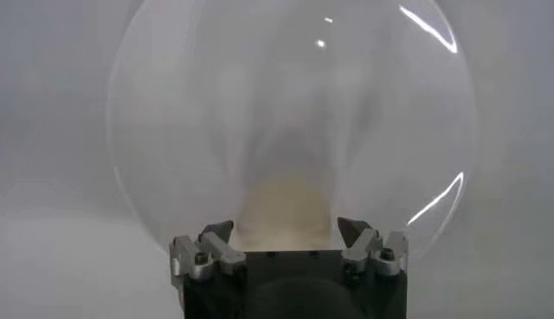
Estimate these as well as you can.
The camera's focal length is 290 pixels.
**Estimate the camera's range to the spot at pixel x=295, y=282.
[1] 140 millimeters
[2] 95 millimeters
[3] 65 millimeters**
[1]

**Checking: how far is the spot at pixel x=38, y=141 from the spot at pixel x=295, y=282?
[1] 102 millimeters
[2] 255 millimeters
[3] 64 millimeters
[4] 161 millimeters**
[2]

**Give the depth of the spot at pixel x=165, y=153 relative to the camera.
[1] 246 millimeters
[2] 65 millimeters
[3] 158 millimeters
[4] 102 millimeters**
[1]

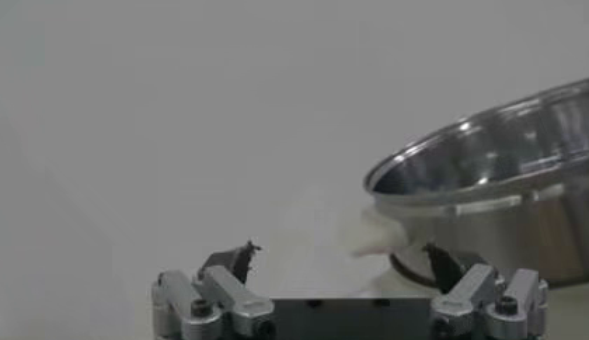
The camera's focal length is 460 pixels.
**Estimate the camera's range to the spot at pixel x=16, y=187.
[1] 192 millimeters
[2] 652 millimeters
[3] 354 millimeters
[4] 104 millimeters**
[2]

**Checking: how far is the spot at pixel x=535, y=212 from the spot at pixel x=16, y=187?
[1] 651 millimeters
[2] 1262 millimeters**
[1]

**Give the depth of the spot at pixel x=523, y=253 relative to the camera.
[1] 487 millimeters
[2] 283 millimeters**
[2]

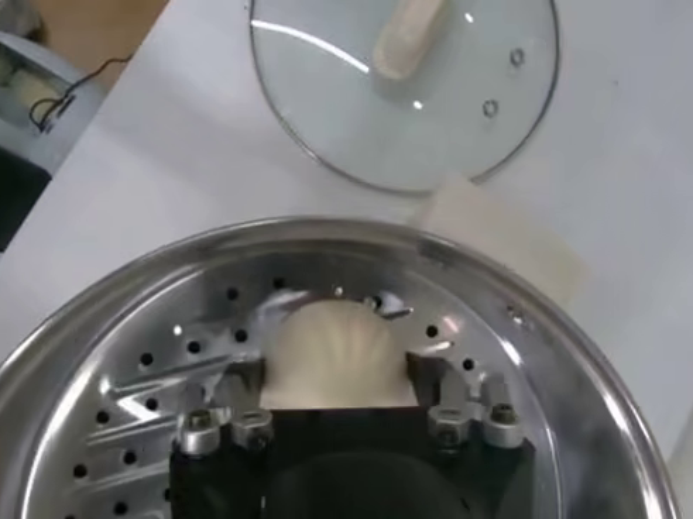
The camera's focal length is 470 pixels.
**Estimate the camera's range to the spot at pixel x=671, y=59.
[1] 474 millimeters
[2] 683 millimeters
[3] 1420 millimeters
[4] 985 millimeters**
[1]

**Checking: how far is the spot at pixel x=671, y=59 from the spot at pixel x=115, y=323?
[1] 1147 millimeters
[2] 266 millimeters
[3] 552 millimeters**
[3]

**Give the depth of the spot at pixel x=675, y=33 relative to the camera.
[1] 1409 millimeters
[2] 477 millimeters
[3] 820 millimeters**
[2]

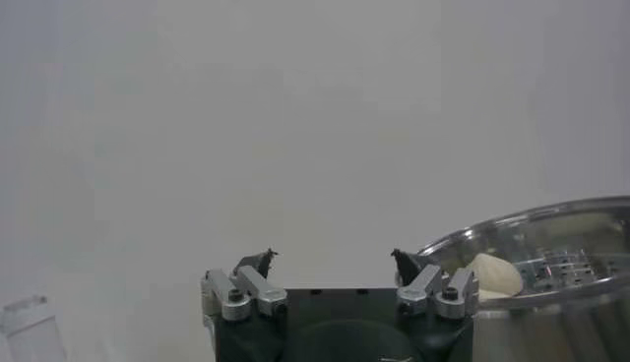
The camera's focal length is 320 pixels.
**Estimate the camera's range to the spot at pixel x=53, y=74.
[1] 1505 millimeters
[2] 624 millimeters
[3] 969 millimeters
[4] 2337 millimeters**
[2]

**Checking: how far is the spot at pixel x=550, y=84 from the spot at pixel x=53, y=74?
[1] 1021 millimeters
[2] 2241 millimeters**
[1]

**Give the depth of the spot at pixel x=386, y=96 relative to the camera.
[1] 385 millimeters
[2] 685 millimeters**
[2]

